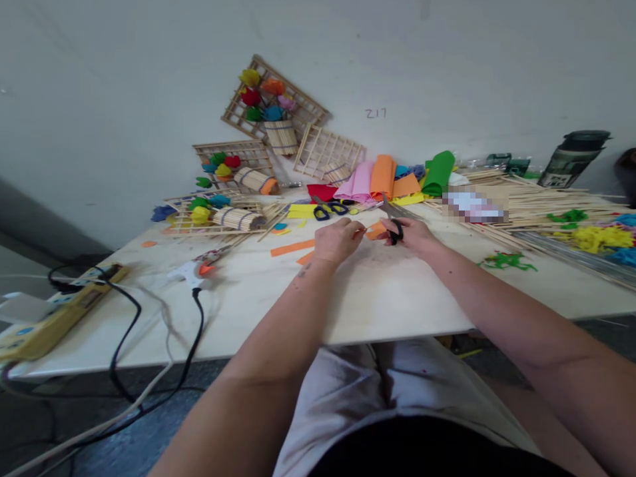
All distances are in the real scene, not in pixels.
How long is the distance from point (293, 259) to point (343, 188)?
328 mm

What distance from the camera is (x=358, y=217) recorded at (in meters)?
0.534

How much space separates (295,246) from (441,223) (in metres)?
0.337

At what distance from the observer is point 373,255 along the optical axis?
397 mm

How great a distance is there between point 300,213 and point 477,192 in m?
0.457

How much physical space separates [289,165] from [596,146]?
79.8 cm

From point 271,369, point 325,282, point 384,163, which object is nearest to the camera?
point 271,369

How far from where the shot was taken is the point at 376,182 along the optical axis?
0.580 meters

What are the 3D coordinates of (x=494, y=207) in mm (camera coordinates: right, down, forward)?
(385, -91, 397)

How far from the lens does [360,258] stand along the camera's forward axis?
0.396 meters

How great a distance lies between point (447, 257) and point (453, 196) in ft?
1.038

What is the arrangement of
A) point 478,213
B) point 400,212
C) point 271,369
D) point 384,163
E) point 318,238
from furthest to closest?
point 384,163, point 400,212, point 478,213, point 318,238, point 271,369

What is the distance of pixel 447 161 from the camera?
0.575 m

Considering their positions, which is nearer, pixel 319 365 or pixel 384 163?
pixel 319 365

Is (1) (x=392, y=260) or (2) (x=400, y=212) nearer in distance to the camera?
(1) (x=392, y=260)

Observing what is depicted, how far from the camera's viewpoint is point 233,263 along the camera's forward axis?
1.547 ft

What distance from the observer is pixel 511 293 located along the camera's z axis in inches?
8.39

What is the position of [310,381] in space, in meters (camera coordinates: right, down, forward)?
(-0.010, 0.311, 0.354)

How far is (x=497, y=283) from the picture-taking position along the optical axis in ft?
0.746

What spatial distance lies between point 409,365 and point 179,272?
0.492m

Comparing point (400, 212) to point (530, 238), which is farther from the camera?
point (400, 212)

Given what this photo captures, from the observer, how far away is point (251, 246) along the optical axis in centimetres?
51.0

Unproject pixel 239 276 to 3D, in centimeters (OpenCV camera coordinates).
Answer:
(-14.5, 9.5, 42.9)
